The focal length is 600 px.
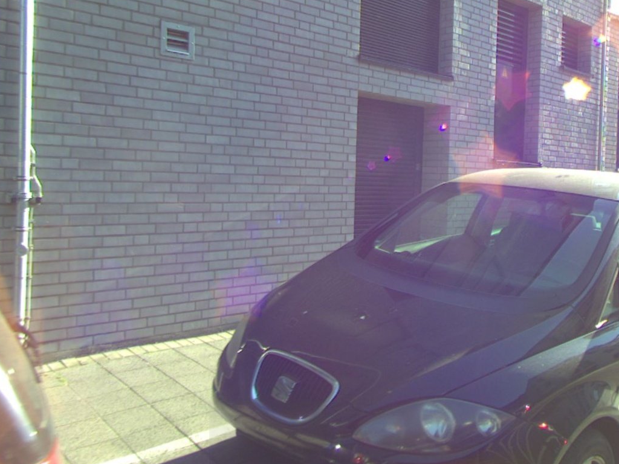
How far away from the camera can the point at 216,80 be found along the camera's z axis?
512 centimetres

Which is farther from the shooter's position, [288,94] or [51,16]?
[288,94]

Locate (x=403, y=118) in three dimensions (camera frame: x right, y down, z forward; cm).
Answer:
(117, -135, 731)

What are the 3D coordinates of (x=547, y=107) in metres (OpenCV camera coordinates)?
(3.51, -1.75, 8.65)

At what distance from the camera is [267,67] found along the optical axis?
5423mm

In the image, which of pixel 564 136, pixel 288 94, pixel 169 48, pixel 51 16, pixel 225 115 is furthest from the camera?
pixel 564 136

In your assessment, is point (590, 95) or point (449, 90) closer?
point (449, 90)

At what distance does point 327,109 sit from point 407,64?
1.55 meters

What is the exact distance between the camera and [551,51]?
8605mm

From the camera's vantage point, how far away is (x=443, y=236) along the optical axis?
3362 millimetres

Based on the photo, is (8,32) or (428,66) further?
(428,66)

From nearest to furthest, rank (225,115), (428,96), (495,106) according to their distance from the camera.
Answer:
1. (225,115)
2. (428,96)
3. (495,106)

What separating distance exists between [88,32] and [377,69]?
3061mm

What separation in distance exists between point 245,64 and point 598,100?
6.92 metres

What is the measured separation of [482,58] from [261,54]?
349 cm

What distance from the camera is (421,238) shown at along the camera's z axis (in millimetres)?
3243

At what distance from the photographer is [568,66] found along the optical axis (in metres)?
8.99

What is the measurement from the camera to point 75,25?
14.3 feet

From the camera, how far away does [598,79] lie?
961 cm

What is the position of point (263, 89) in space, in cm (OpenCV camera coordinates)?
(-42, -126, 544)

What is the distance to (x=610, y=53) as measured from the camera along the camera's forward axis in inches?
386

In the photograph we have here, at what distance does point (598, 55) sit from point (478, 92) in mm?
3445

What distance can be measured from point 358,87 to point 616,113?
691 centimetres
